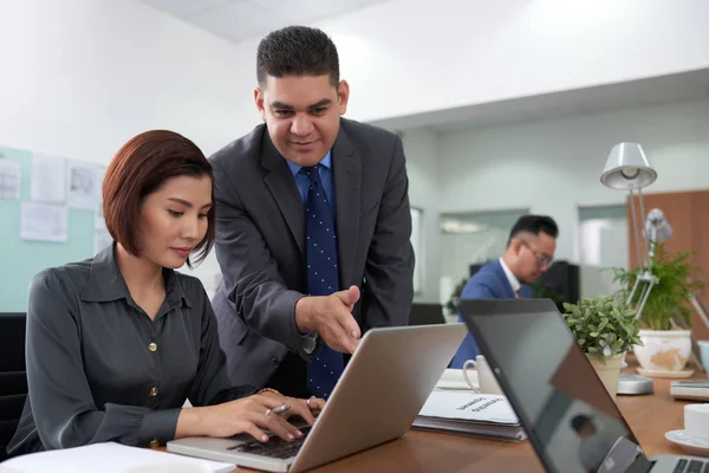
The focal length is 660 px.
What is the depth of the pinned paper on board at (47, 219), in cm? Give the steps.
Edges: (19, 221), (68, 221)
Actual size ≈ 24.1 cm
Size in pixels = 68 − 19 = 49 px
Distance = focal length × actual size ÷ size in pixels = 660 × 24.1 ÷ 49 = 324.6 cm
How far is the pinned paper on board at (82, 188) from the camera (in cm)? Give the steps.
Edges: (84, 162), (84, 209)
Actual size ≈ 25.0 cm
Size in pixels = 209 − 162 = 47 px
Distance = focal length × actual size ÷ size in pixels = 660 × 25.0 ÷ 47 = 351.1 cm
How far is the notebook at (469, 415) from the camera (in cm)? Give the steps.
Edges: (415, 419), (525, 434)
Actual size ≈ 17.9 cm
Size in pixels = √((525 − 415)² + (434 − 419)²) = 111 px
Distance = focal length × actual size ÷ size in pixels = 660 × 17.9 ÷ 111 = 106.4 cm
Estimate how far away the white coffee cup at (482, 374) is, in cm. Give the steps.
Edges: (477, 354), (499, 394)
Actual size ≈ 9.1 cm
Size in pixels = √((499 − 477)² + (394 − 354)²) = 46 px
Distance = focal length × actual size ÷ size in pixels = 660 × 9.1 ÷ 46 = 130.6 cm
